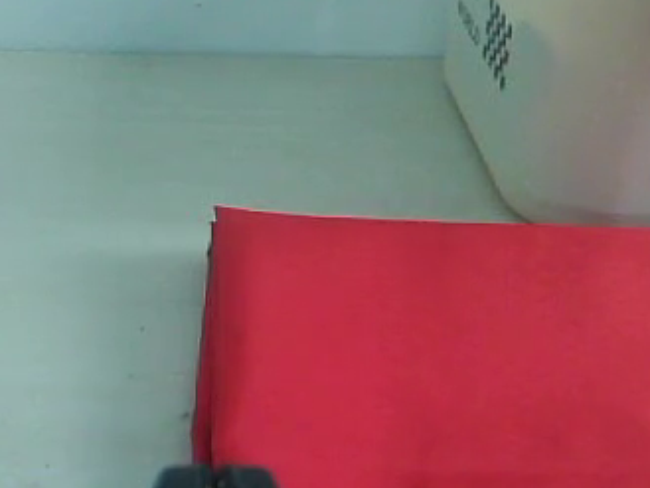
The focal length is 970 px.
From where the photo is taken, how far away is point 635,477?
0.34 m

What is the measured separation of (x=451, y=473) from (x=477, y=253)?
0.12 m

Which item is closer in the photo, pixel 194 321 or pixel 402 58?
pixel 194 321

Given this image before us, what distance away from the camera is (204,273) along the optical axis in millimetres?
450

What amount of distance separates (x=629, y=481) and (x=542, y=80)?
195mm

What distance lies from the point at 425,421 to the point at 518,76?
199mm

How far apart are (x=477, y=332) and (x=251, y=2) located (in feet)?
1.10

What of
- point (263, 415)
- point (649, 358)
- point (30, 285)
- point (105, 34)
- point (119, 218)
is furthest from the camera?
point (105, 34)

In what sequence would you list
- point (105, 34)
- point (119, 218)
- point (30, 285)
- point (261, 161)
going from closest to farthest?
point (30, 285)
point (119, 218)
point (261, 161)
point (105, 34)

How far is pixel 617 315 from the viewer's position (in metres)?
0.41

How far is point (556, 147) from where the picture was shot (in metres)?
0.47

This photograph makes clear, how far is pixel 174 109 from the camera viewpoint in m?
0.59

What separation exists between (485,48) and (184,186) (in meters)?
0.17

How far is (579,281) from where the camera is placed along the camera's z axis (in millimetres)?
419

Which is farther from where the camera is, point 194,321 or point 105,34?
point 105,34

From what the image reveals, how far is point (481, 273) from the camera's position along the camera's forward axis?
41.9cm

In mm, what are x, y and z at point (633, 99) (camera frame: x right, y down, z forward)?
(131, -61, 441)

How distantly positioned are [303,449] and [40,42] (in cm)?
41.6

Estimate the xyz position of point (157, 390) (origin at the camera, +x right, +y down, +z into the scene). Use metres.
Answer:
(-0.067, 0.058, 0.380)

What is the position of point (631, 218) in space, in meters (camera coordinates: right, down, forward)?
(0.142, -0.012, 0.480)

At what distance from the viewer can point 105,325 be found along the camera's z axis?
1.351 feet

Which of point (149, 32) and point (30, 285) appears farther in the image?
point (149, 32)

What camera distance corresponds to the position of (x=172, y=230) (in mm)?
478
